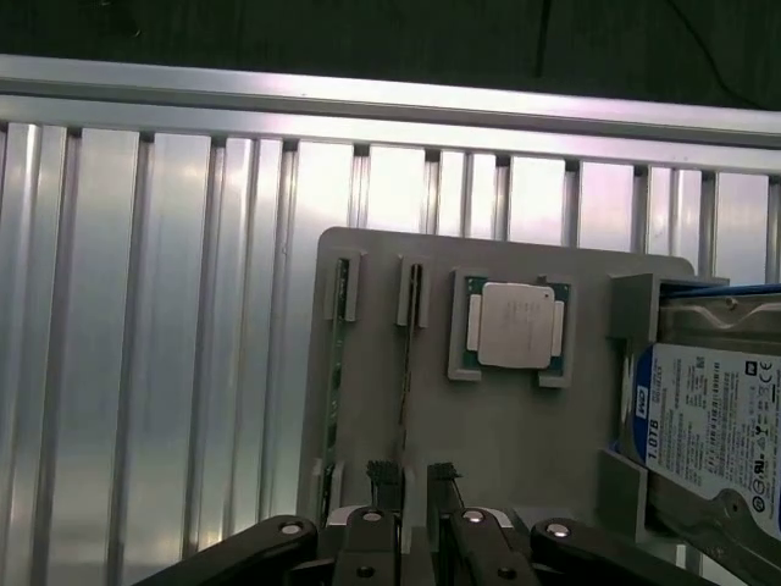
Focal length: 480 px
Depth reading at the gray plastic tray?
25.6 centimetres
